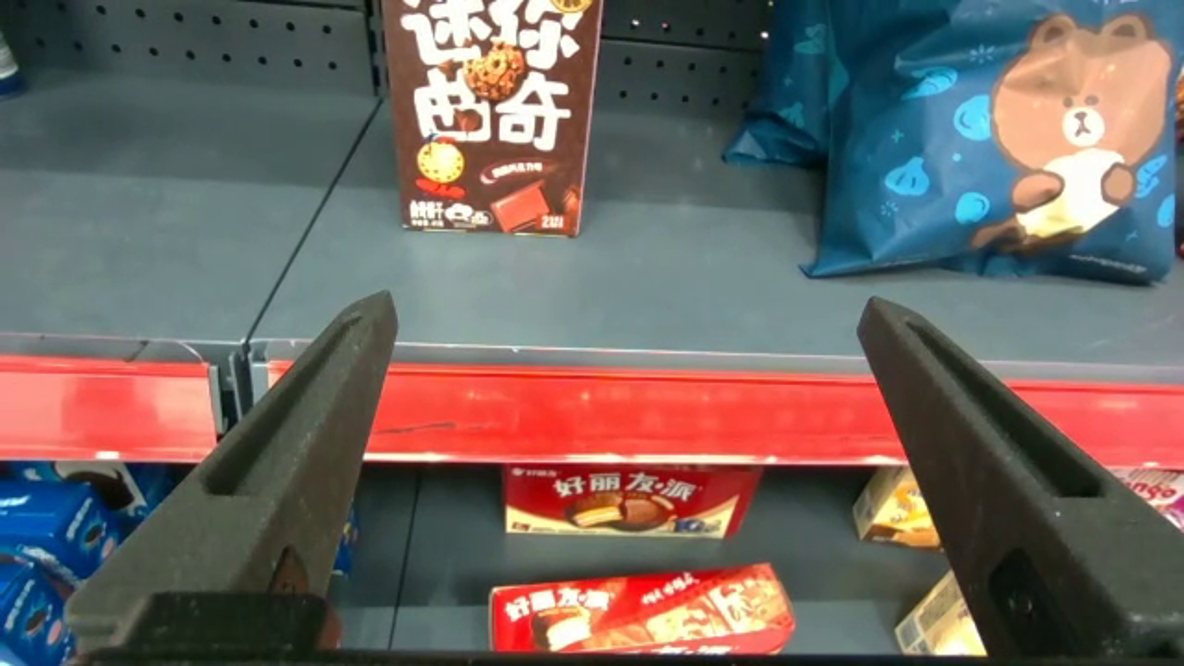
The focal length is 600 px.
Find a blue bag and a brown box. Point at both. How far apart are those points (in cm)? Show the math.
Blue bag: at (979, 128), depth ≈ 28.0 cm
Brown box: at (491, 111), depth ≈ 27.4 cm
Offset across the image ≈ 23.0 cm
Depth offset = 28.0 − 27.4 = 0.6 cm
Distance = √(offset across the image² + depth offset²) = √(23.0² + 0.6²) = 23.0 cm
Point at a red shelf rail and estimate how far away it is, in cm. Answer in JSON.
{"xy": [592, 411], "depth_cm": 25.1}
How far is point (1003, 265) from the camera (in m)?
0.323
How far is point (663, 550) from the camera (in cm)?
65.8
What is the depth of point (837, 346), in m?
0.269
